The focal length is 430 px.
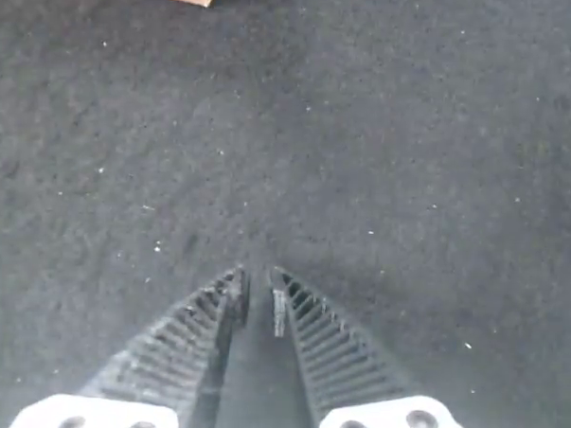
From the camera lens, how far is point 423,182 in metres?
0.142

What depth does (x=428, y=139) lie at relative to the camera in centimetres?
14.3

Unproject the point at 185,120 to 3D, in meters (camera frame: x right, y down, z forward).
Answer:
(-0.032, -0.030, 0.139)

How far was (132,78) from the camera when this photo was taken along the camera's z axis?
139mm

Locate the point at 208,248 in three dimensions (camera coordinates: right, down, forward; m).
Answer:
(-0.024, 0.011, 0.134)

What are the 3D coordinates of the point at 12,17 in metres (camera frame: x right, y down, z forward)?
(-0.089, -0.064, 0.140)

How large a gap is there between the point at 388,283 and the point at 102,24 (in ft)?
0.407

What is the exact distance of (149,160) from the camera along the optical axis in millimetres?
137

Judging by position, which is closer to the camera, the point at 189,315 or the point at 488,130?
the point at 189,315

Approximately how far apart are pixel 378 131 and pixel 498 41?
5.2cm

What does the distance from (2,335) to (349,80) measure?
0.443 feet

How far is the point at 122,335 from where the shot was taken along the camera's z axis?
0.426ft

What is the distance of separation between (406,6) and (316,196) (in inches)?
2.86

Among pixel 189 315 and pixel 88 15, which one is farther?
pixel 88 15

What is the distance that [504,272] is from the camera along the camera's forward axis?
5.52 inches

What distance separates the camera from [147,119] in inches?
5.43

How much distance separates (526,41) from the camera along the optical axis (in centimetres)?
14.8

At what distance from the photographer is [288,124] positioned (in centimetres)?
14.1

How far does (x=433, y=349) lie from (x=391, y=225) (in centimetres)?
4.1

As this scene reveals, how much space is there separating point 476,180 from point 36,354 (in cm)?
14.8
